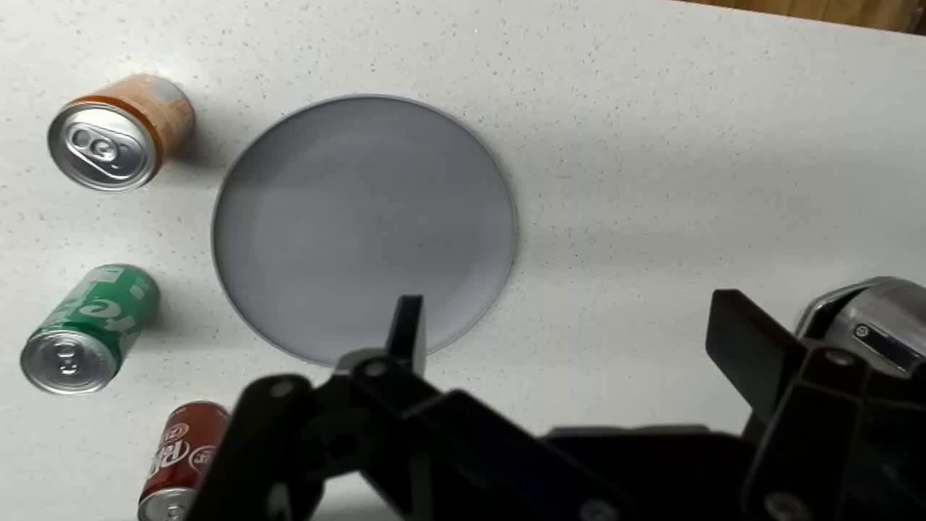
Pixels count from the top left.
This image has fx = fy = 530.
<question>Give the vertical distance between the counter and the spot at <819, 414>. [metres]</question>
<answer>roughly 0.393m</answer>
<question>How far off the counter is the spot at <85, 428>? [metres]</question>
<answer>roughly 0.000m</answer>
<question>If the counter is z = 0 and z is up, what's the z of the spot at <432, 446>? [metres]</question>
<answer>roughly 0.380m</answer>
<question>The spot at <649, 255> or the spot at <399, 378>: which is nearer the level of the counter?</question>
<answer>the spot at <649, 255></answer>
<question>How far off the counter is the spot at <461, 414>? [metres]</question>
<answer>roughly 0.377m</answer>
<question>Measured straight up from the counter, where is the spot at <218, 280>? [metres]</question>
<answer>roughly 0.018m</answer>
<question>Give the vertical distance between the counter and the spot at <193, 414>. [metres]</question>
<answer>roughly 0.020m</answer>
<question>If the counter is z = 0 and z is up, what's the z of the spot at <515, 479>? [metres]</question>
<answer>roughly 0.395m</answer>
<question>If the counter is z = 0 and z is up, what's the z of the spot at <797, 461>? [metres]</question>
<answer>roughly 0.402m</answer>
